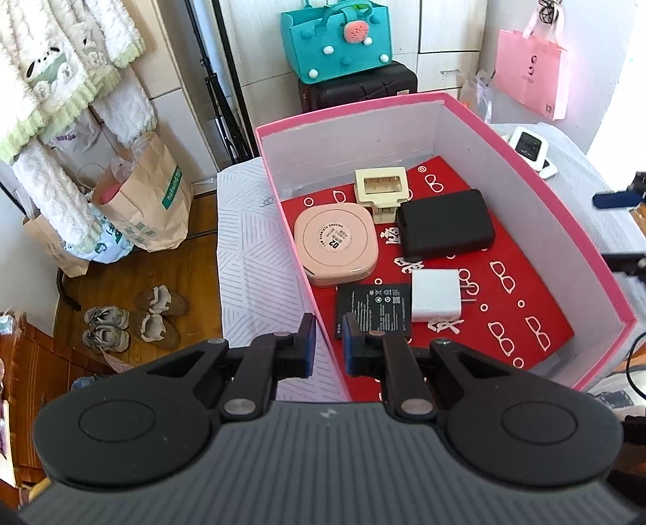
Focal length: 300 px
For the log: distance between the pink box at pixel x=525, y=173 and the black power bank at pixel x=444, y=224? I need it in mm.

approximately 90 mm

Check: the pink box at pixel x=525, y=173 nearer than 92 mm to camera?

no

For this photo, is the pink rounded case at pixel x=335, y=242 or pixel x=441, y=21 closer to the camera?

the pink rounded case at pixel x=335, y=242

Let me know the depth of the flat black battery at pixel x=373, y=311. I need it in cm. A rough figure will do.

approximately 24 cm

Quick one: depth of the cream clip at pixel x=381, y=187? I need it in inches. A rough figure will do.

approximately 12 in

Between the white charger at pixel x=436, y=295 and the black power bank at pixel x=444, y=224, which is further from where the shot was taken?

the black power bank

